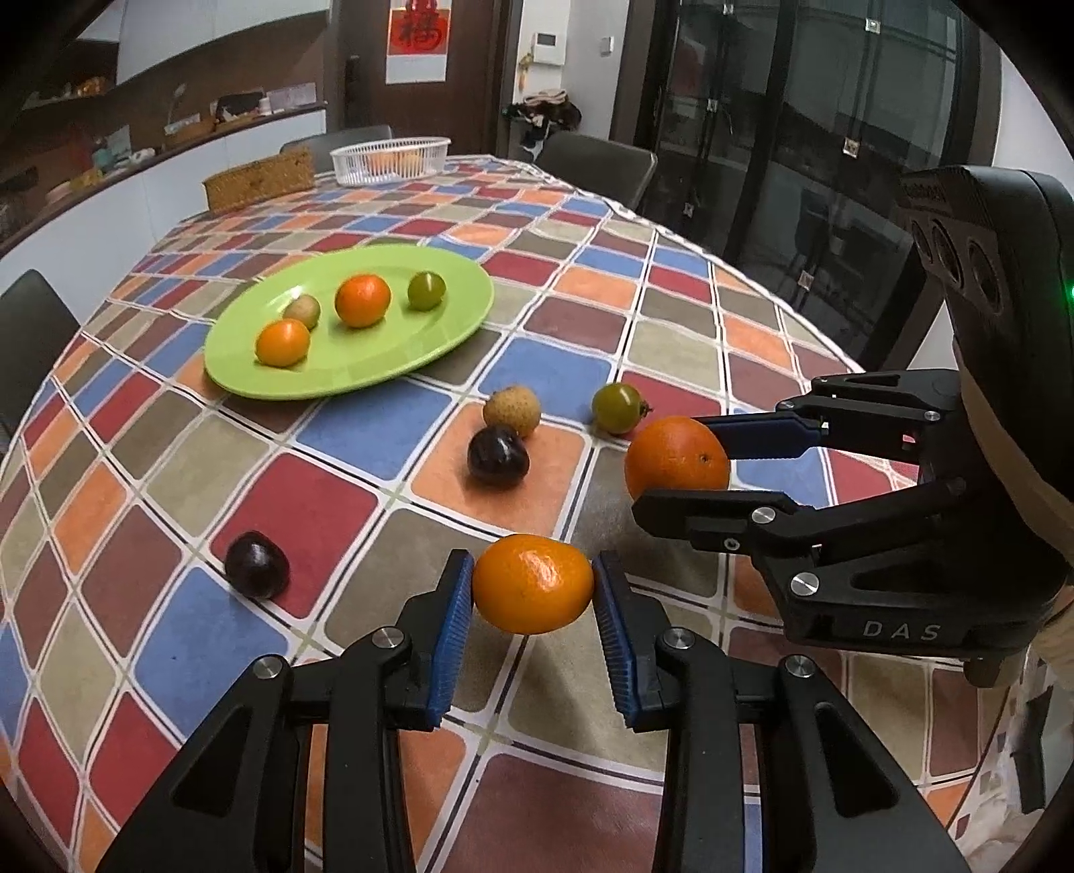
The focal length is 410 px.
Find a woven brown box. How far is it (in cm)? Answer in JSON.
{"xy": [252, 183], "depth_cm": 57.9}
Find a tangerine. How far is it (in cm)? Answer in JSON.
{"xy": [531, 583], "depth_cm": 10.8}
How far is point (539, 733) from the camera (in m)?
0.12
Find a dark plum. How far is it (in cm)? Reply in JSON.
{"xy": [497, 458], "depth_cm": 17.7}
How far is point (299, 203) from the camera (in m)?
0.57
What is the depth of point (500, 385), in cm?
23.9
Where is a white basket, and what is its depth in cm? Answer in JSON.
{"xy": [419, 156], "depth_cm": 62.1}
